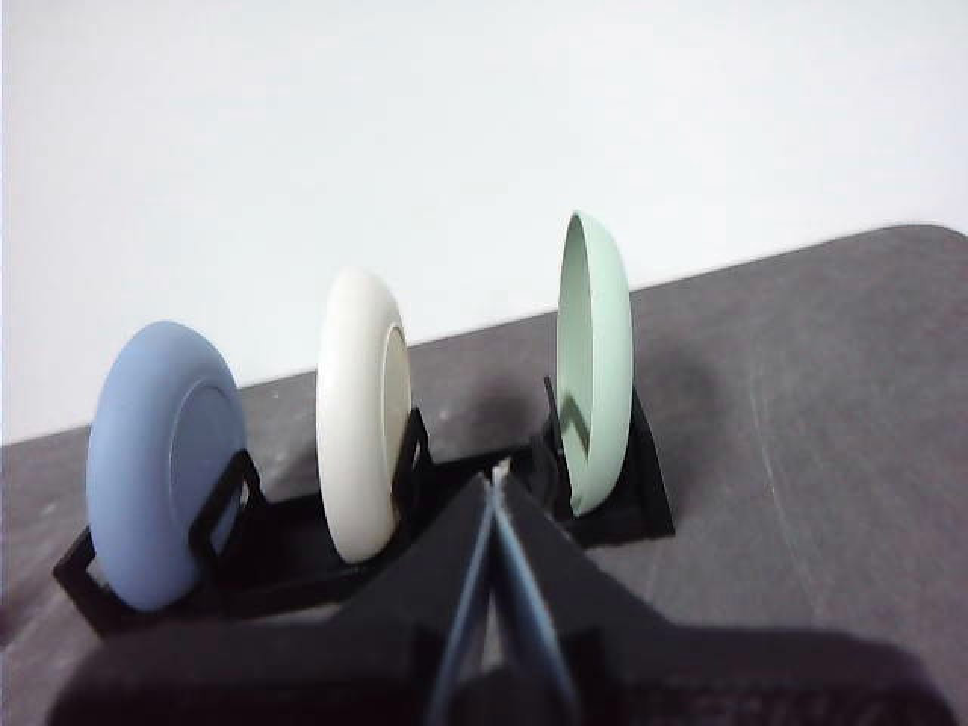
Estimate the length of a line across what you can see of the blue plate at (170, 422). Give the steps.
Real span ≈ 16.9 cm
Opposite edges: (113, 589), (202, 337)
Span in the image = √((202 − 113)² + (589 − 337)²) = 267 px
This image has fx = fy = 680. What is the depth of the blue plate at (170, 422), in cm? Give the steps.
Distance from the camera = focal length × real span / span in the image = 680 × 16.9 / 267 = 43.0 cm
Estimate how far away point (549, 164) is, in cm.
75.2
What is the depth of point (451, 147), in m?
0.744
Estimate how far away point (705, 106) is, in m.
0.727
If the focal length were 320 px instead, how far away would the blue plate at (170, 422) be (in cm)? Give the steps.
Distance from the camera = focal length × real span / span in the image = 320 × 16.9 / 267 = 20.3 cm
